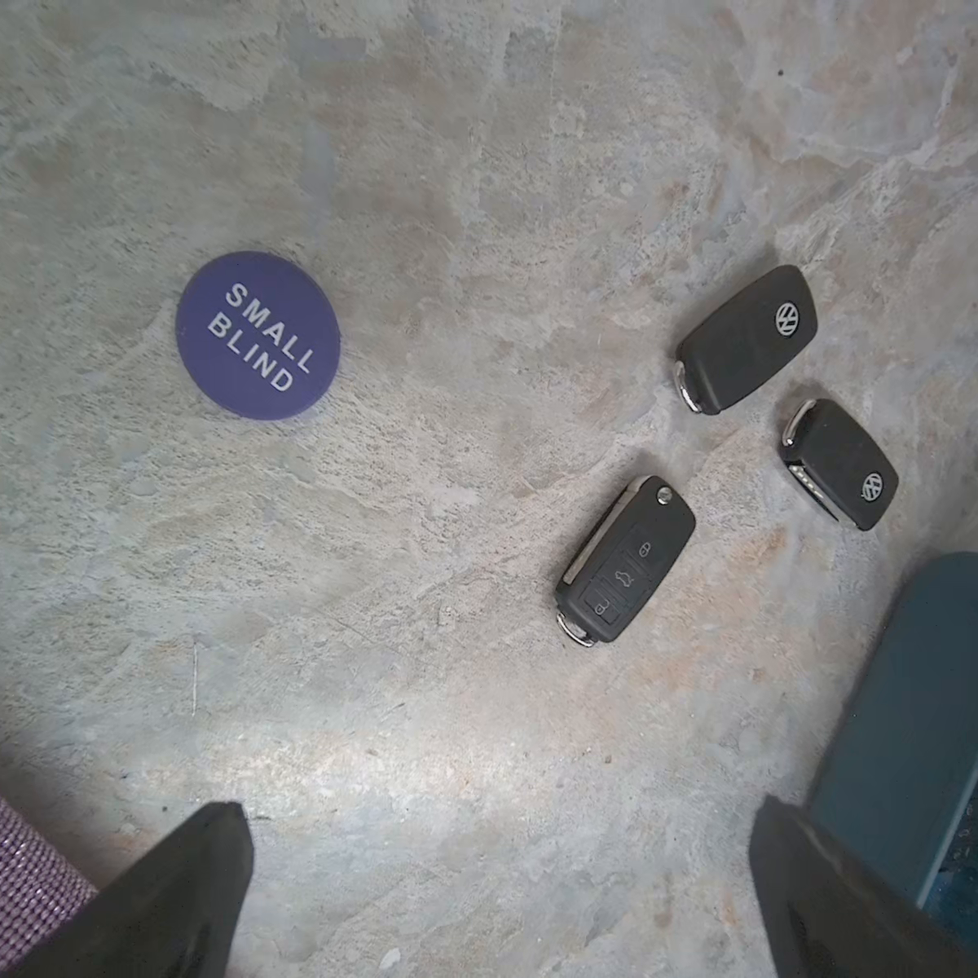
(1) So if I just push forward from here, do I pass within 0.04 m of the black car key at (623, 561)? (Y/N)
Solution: N
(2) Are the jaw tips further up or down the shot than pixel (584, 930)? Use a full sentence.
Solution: In the shot, the jaw tips appear further up.
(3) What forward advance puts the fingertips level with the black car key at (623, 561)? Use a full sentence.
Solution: The axial distance from the jaws to the black car key at (623, 561) is 0.116 m.
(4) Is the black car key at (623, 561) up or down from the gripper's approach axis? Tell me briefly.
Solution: Move the gripper down.
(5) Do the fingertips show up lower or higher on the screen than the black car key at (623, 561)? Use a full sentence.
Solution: In the shot, the fingertips appear lower than the black car key at (623, 561).
